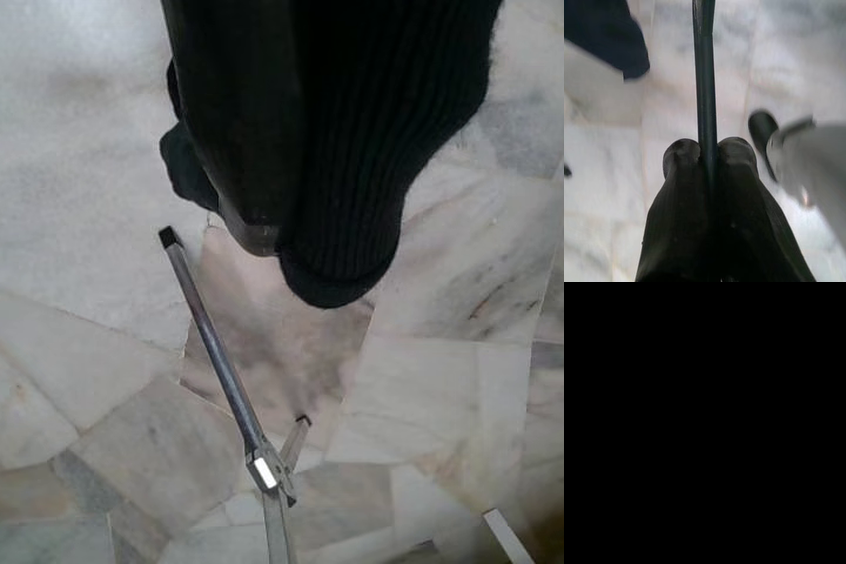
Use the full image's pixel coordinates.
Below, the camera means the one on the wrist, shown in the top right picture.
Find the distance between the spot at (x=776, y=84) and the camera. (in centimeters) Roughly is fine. 59 cm
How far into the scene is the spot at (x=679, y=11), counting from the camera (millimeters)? 598 mm
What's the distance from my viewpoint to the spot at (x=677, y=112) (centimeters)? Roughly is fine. 63 cm
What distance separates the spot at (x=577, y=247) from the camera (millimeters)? 746 mm
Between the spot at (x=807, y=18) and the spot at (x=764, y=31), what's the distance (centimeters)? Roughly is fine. 10 cm
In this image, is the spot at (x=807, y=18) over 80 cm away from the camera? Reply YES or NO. NO
